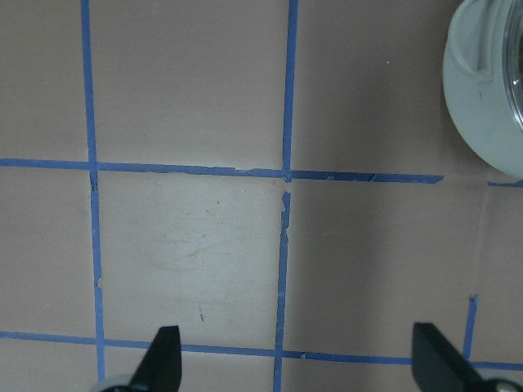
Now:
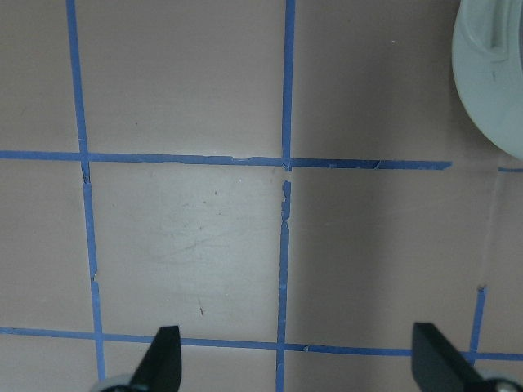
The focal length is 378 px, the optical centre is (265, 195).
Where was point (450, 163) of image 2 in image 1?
[442, 177]
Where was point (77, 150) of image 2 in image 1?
[86, 159]
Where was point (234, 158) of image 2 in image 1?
[236, 169]
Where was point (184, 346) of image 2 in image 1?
[184, 351]
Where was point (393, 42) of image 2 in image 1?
[388, 62]
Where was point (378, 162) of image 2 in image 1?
[374, 176]
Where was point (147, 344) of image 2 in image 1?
[147, 350]
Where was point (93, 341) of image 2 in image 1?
[94, 347]
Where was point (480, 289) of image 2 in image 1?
[472, 298]
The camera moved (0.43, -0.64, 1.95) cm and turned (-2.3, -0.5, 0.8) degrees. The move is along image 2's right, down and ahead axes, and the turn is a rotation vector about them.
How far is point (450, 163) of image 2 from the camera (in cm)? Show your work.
In image 1: (442, 177)
Lens distortion: small
Without the rotation = (442, 177) rotated by (2.3, 0.5, -0.8) degrees = (446, 159)
Shift in x = 446 - 450 = -4 px, too small to triangulate
Depth by eye: about 42.2 cm
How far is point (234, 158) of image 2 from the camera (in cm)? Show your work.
In image 1: (236, 169)
Lens distortion: small
Without the rotation = (236, 169) rotated by (2.3, 0.5, -0.8) degrees = (239, 154)
Shift in x = 239 - 234 = 5 px, too small to triangulate
Depth by eye: about 43.5 cm
